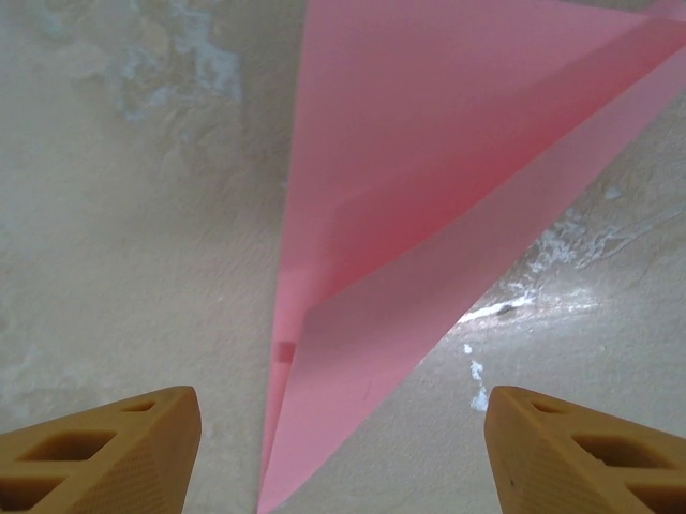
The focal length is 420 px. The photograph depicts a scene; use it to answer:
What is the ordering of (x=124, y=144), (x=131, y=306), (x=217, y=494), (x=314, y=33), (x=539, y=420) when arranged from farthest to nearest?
(x=217, y=494), (x=131, y=306), (x=124, y=144), (x=314, y=33), (x=539, y=420)

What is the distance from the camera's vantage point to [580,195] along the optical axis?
0.369ft

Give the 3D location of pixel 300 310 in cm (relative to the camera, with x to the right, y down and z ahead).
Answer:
(-1.3, 1.8, 13.9)

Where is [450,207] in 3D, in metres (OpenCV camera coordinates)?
(0.031, -0.013, 0.120)

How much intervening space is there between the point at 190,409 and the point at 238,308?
0.183 ft

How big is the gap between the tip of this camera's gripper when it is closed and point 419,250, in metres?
0.052

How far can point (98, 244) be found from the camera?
0.479 ft

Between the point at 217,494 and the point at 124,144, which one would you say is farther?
the point at 217,494

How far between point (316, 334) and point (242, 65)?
0.084 metres

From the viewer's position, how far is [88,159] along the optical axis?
0.136 metres

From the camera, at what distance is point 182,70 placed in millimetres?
121

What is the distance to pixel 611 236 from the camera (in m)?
0.115

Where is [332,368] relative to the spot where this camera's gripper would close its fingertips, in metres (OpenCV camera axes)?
(-0.003, 0.005, 0.048)

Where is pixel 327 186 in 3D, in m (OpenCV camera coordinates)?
(-0.004, -0.020, 0.125)

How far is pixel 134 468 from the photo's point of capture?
0.068m

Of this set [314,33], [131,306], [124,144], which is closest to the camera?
[314,33]

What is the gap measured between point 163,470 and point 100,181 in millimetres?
99

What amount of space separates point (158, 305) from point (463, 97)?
12.1 centimetres

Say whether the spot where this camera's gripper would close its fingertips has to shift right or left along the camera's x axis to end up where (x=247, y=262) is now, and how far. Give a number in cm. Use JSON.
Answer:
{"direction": "left", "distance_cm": 3.1}

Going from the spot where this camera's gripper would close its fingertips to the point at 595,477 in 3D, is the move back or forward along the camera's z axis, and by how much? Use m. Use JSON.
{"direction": "back", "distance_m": 0.035}

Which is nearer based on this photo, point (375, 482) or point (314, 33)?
point (314, 33)

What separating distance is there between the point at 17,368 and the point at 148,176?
110mm

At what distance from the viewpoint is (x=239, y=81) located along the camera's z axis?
119mm

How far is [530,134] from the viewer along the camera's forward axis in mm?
111

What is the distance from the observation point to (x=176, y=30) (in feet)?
0.386

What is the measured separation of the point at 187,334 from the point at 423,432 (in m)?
0.091

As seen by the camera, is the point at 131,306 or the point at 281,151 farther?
the point at 131,306
